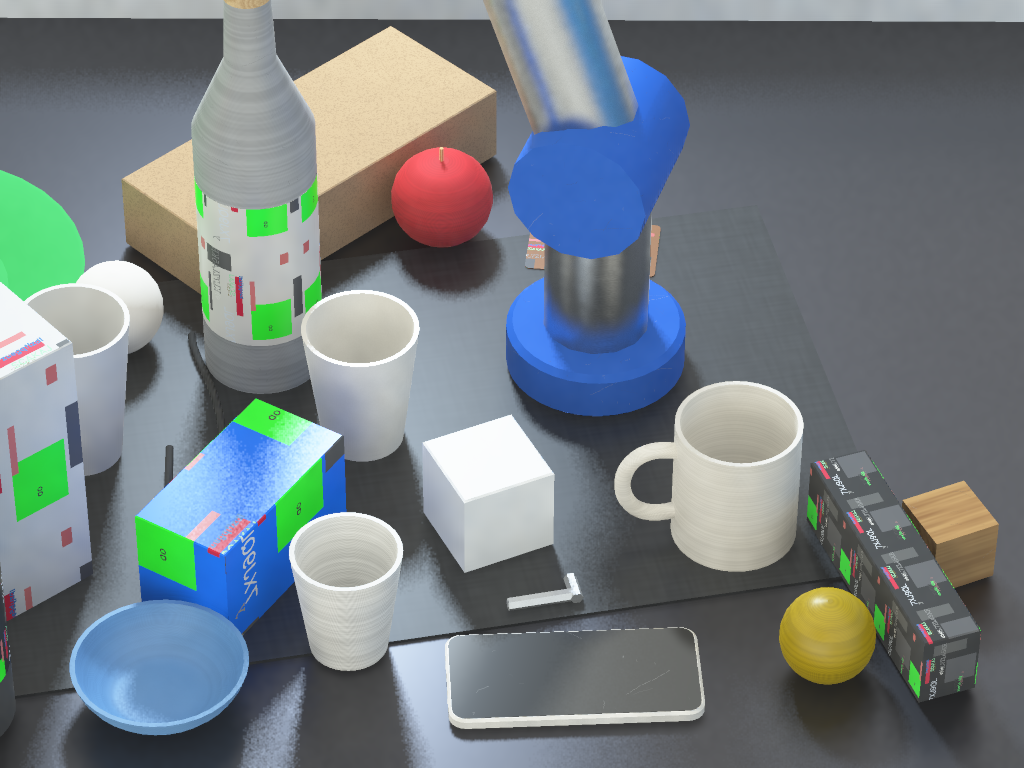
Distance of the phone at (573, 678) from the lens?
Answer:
237 centimetres
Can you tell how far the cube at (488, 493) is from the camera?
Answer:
241 centimetres
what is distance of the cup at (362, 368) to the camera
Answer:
245 centimetres
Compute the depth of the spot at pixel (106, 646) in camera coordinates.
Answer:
237 centimetres
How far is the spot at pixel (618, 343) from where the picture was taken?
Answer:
254 centimetres
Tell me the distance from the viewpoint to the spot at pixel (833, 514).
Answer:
243 centimetres
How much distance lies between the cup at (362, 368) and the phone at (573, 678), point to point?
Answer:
24 centimetres
